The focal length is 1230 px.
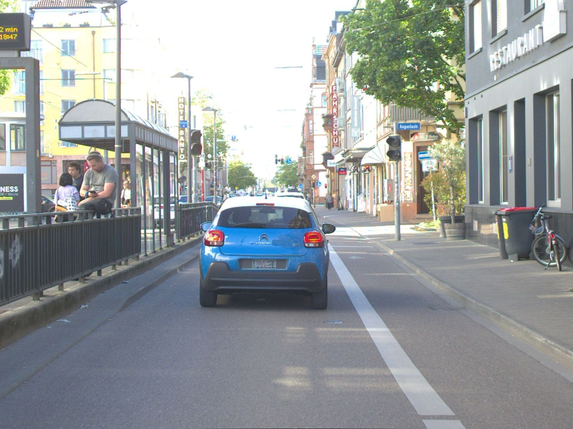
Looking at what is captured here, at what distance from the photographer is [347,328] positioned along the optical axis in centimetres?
1388

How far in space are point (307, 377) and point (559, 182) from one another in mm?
15834

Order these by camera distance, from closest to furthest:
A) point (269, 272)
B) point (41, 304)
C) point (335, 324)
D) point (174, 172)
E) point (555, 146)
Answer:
point (41, 304) → point (335, 324) → point (269, 272) → point (555, 146) → point (174, 172)

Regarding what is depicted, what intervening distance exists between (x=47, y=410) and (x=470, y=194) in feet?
104

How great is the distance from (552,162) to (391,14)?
19568 mm

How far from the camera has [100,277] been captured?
16.5 m

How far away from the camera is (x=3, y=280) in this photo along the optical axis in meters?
11.7

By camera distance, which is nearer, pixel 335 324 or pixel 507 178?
pixel 335 324

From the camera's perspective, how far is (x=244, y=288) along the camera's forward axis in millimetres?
15460

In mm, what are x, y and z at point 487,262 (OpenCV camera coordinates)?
(3752, 901, 22886)

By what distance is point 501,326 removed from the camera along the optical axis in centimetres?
1456

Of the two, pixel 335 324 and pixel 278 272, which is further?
pixel 278 272

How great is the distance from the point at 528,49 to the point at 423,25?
53.7 ft

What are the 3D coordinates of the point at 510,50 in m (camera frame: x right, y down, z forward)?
(5.27, -3.84, 28.87)

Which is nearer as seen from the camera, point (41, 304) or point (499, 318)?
point (41, 304)

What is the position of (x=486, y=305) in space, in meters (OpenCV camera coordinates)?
(2.63, 1.19, 16.11)

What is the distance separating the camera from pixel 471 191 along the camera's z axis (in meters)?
39.3

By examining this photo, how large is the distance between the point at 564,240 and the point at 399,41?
74.7 feet

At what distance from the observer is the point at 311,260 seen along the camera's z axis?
15386 millimetres

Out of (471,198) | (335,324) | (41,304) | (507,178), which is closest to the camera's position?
(41,304)

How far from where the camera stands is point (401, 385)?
1001 centimetres

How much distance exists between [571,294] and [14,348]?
838 cm

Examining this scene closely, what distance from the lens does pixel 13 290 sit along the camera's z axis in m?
12.0
